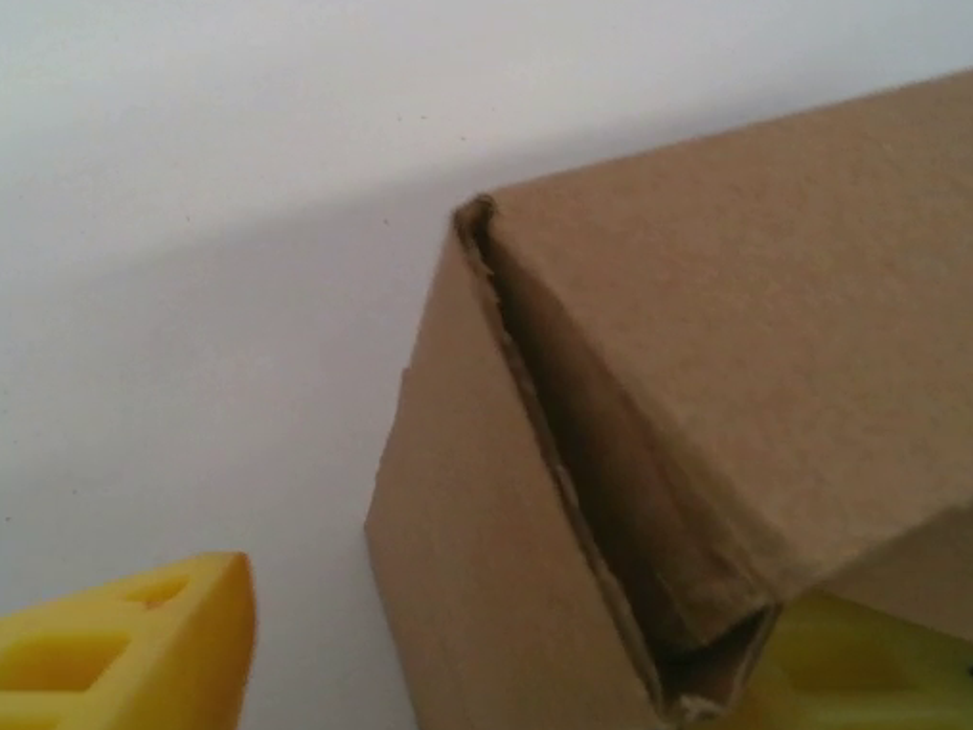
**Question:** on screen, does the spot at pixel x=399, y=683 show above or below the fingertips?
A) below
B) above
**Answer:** A

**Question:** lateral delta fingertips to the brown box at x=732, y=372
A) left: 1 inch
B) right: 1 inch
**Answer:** B

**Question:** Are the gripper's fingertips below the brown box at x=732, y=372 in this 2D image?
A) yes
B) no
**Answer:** A

